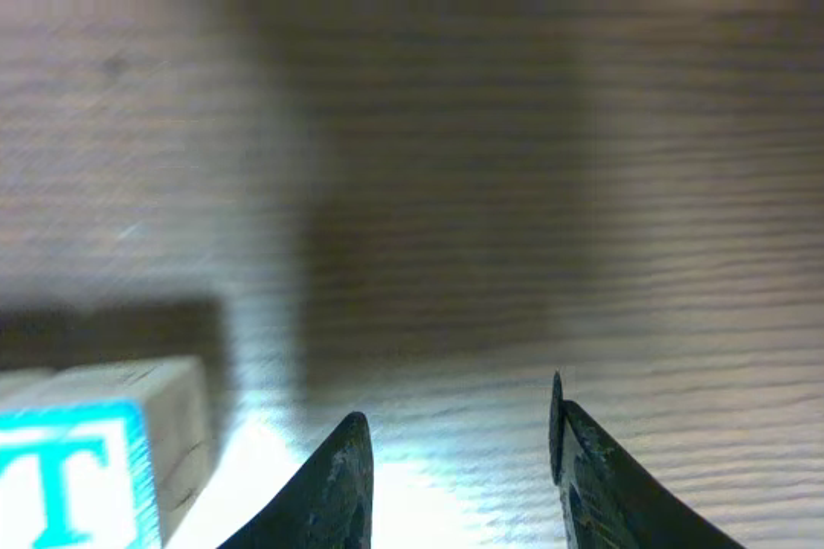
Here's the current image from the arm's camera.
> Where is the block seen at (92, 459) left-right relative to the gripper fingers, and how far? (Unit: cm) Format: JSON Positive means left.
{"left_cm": 5.9}
